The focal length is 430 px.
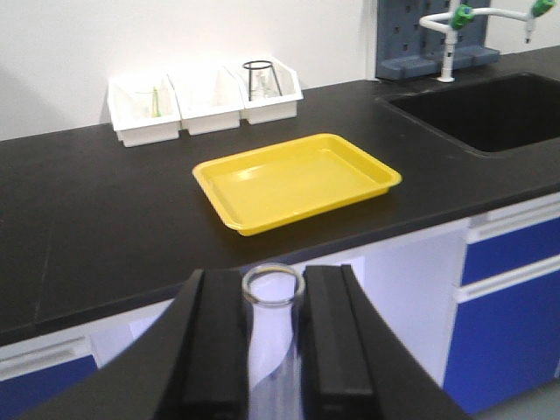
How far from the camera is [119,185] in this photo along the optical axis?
0.866m

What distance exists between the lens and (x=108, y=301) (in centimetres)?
58.5

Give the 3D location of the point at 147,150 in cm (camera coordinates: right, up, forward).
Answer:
(-29.0, 9.4, 101.1)

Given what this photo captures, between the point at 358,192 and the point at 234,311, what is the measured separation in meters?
0.645

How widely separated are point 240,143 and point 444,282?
0.530m

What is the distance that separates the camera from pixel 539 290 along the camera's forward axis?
0.938 metres

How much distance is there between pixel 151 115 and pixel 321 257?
27.17 inches

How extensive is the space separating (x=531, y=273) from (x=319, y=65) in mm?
793

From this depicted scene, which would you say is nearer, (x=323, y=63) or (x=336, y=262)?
(x=336, y=262)

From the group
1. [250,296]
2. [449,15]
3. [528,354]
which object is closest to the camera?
[250,296]

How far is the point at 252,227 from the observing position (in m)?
0.667

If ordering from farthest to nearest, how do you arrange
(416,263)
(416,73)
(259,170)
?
(416,73) → (259,170) → (416,263)

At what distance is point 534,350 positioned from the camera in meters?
1.051

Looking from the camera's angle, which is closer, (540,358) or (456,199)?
(456,199)

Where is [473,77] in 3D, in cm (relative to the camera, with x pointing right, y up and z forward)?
(60.4, 33.7, 130.1)

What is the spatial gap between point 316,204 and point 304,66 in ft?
2.349

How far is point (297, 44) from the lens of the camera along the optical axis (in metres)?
1.263

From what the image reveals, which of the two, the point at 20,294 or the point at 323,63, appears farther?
the point at 323,63

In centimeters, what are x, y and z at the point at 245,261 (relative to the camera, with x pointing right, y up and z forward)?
(-3.9, -10.5, 63.8)

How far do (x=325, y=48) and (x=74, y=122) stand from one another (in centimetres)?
74.1

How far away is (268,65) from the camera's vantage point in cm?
111.8

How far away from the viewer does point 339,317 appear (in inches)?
3.81

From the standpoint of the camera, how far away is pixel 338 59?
132.7cm
